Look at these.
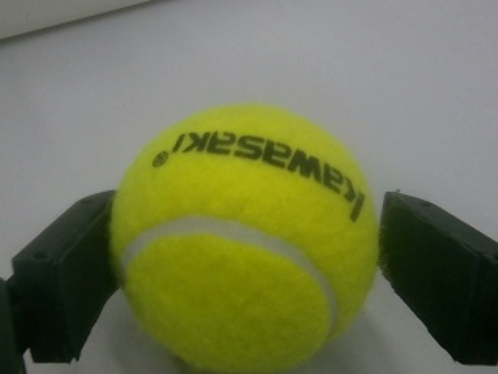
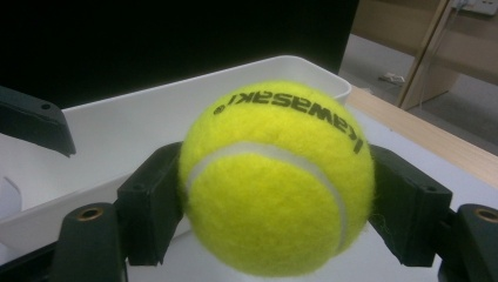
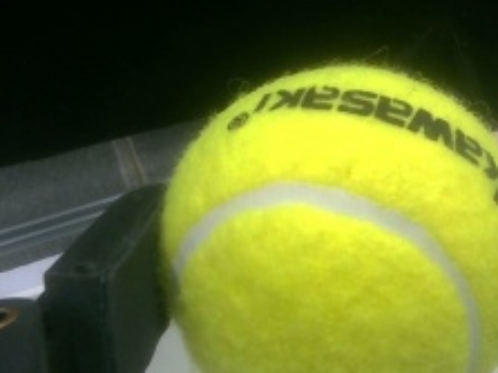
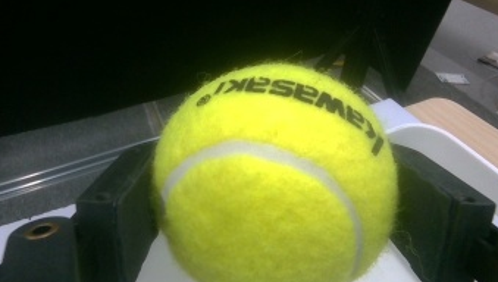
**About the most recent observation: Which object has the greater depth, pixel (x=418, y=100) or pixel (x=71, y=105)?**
Pixel (x=418, y=100), by depth.

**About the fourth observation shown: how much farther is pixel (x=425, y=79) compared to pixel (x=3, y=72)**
About 736 mm further away.

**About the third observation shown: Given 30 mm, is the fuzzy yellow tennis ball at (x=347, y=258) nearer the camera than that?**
No

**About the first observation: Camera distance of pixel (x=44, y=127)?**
The depth is 154 mm.

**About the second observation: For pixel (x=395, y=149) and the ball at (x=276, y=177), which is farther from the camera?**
Probably pixel (x=395, y=149).

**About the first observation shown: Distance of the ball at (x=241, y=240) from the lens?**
About 60 mm from the camera.

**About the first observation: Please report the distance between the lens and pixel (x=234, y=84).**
Depth: 185 mm.

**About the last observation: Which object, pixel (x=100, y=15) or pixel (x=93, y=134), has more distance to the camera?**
Pixel (x=93, y=134).

